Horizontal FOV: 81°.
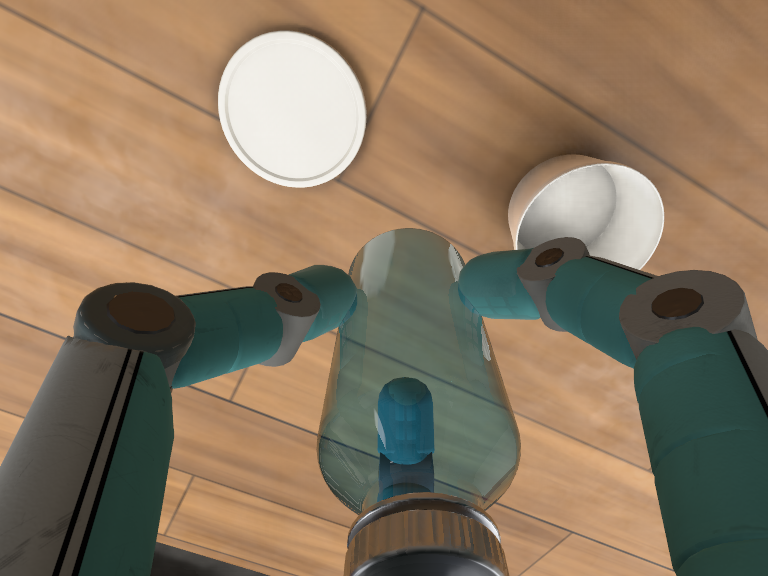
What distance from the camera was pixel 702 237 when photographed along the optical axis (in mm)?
368

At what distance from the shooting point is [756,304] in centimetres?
39.8

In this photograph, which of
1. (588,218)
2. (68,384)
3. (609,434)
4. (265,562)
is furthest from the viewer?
(265,562)

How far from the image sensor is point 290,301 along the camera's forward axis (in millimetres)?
125

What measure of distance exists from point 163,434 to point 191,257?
33.5cm

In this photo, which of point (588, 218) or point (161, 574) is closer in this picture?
point (588, 218)

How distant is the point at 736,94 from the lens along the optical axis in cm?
31.6

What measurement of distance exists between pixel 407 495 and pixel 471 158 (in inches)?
11.59

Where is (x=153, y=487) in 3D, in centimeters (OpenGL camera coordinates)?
(-3.6, -3.1, -7.1)

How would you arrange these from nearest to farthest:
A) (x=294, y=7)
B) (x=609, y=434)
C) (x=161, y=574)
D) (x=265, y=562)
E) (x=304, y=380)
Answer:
(x=294, y=7) < (x=304, y=380) < (x=609, y=434) < (x=265, y=562) < (x=161, y=574)

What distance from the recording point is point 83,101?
325 mm

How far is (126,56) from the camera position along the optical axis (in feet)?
1.02

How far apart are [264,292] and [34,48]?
0.33 meters

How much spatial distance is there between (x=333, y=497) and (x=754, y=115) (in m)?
0.54

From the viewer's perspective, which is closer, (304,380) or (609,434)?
(304,380)

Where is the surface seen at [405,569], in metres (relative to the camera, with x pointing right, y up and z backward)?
(0.004, -0.050, -0.081)

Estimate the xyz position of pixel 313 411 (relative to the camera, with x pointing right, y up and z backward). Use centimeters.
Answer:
(-7.3, -12.8, -46.9)

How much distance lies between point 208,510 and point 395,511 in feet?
1.84

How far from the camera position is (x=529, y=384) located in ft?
1.47

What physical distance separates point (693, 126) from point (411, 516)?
363mm

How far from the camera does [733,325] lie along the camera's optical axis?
3.15 inches

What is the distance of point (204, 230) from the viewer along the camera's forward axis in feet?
1.22

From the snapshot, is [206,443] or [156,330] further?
[206,443]
